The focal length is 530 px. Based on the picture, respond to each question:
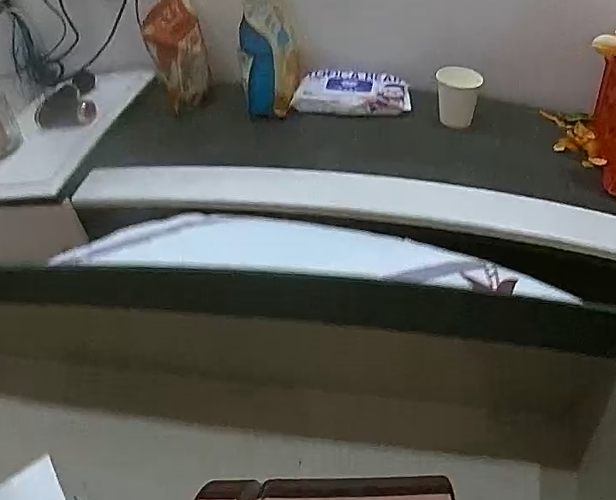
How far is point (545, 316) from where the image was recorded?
0.127 meters

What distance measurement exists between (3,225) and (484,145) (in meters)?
0.839

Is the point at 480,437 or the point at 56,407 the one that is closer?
the point at 480,437

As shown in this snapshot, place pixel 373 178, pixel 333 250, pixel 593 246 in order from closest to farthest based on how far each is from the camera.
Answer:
1. pixel 333 250
2. pixel 593 246
3. pixel 373 178

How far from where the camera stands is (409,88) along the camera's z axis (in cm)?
94.8

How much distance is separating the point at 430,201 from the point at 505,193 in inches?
4.52

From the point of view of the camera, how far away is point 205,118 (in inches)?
36.36

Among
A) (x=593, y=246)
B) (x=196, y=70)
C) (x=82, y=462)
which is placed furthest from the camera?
(x=196, y=70)

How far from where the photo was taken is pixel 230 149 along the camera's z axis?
0.844 m

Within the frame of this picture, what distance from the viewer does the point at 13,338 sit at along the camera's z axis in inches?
6.90

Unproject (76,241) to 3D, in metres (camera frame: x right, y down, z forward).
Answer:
(-0.400, -0.032, 0.865)

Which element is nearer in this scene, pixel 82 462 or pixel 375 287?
pixel 375 287

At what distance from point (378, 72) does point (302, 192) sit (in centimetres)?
35.6

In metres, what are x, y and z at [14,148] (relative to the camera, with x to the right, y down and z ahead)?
(-0.553, -0.227, 0.896)

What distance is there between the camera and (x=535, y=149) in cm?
80.0

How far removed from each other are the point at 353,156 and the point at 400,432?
0.678 m

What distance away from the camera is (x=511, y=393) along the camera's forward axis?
142mm

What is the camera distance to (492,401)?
0.146m

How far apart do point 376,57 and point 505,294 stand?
0.889 meters

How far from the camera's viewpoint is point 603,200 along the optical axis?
0.710 meters

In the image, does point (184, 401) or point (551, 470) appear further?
point (184, 401)

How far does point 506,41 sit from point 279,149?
443 mm

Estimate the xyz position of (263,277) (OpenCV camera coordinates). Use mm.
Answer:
(-12, 7, 139)
